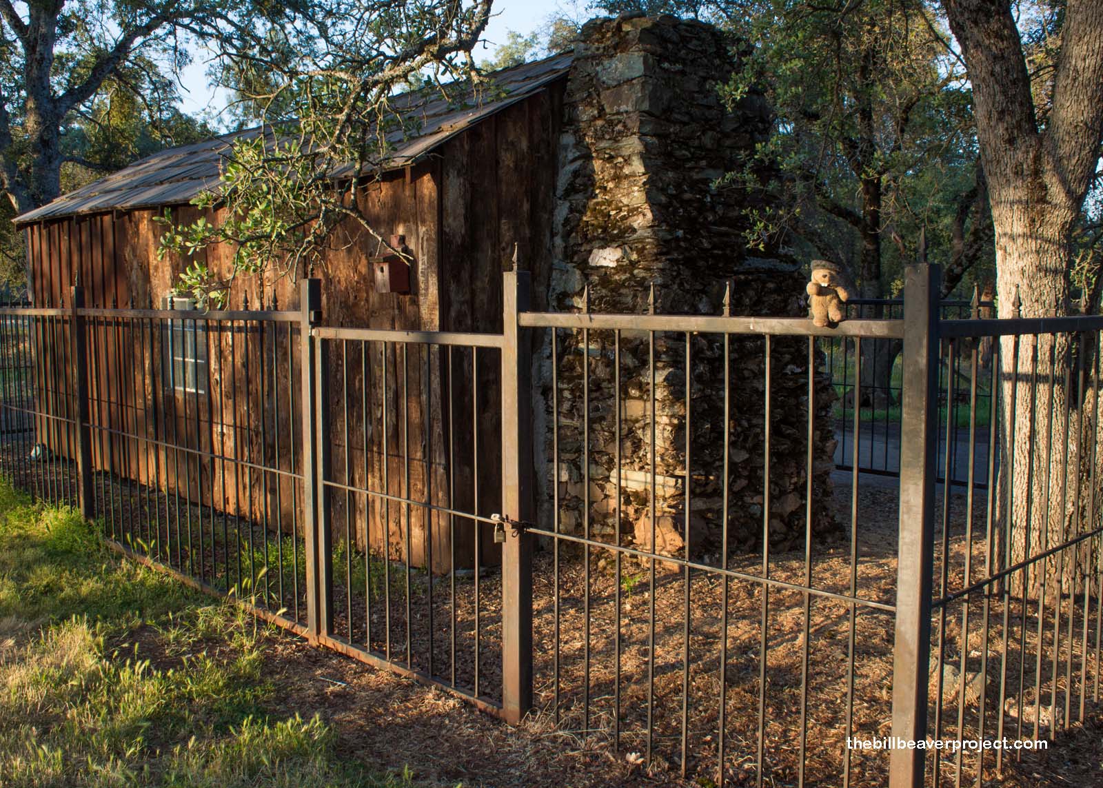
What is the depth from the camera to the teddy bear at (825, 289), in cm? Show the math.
Edges: (827, 260), (827, 327)
Actual size across the line of sight ≈ 22.0 cm
Apparent size = 327 − 260 = 67 px
Focal length ≈ 920 px
Depth = focal length × actual size ÷ apparent size = 920 × 22.0 ÷ 67 = 302.1 cm
